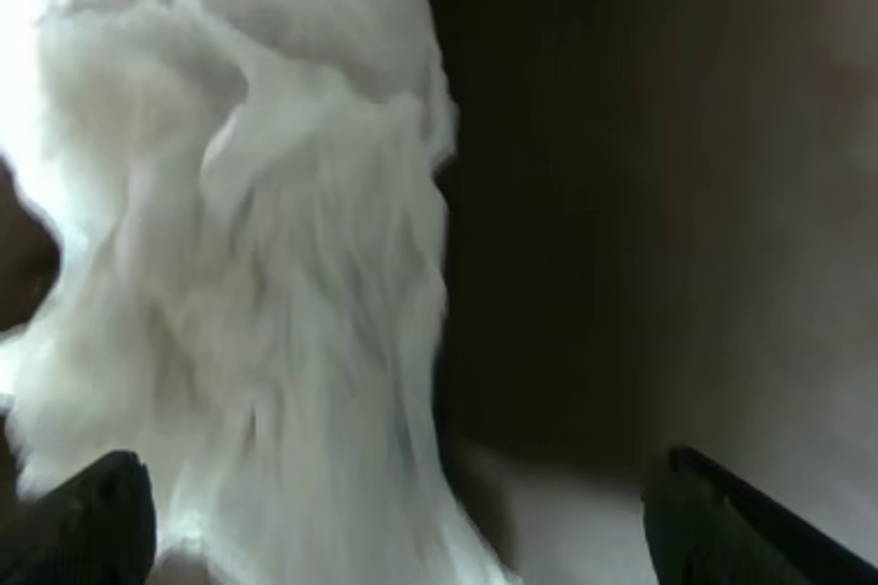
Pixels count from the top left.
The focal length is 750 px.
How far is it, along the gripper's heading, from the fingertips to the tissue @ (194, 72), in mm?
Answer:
30 mm
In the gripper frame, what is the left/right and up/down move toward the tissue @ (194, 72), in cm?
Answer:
2.6 cm to the left; 4.6 cm up
